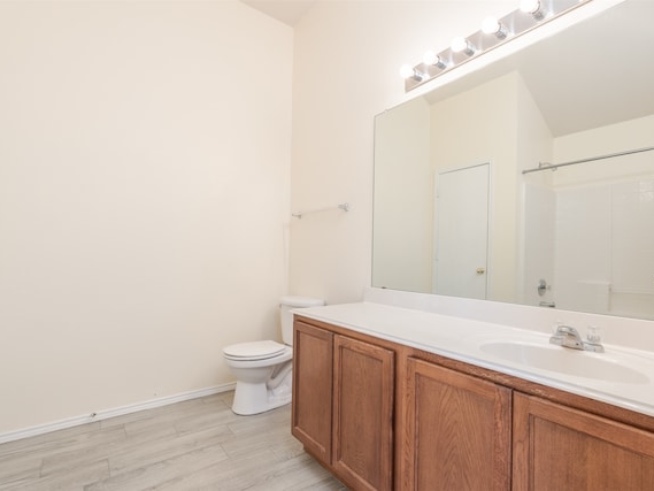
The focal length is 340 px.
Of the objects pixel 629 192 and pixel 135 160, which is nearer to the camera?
pixel 629 192

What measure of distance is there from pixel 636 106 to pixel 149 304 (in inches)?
107

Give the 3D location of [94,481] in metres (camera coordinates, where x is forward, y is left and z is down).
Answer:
(1.59, 1.08, 1.10)

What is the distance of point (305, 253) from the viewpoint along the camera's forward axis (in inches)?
109

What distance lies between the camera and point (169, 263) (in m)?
2.42

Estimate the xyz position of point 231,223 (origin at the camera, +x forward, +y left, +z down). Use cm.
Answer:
(269, 75, -17)

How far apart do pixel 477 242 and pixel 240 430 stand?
1.74 meters

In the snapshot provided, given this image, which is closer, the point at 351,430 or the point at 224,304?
the point at 351,430

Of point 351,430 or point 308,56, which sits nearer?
point 351,430

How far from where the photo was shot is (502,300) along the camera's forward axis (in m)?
1.46

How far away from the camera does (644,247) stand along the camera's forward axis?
3.66 feet

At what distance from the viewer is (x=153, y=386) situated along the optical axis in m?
2.36

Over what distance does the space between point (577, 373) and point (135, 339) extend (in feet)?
7.99

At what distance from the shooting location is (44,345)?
201 centimetres

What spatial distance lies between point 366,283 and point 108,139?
190cm

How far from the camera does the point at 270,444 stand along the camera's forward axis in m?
1.90

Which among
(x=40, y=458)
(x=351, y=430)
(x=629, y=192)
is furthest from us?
(x=40, y=458)

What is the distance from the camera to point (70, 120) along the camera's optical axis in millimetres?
2085

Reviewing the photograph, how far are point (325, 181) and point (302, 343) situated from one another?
128 centimetres

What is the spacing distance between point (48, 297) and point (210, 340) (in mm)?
1044

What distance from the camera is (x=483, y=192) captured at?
158 centimetres

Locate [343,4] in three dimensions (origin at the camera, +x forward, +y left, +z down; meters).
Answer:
(2.39, -0.11, -1.70)

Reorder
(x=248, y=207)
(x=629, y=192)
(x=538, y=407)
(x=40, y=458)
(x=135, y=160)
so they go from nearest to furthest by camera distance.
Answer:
(x=538, y=407) < (x=629, y=192) < (x=40, y=458) < (x=135, y=160) < (x=248, y=207)
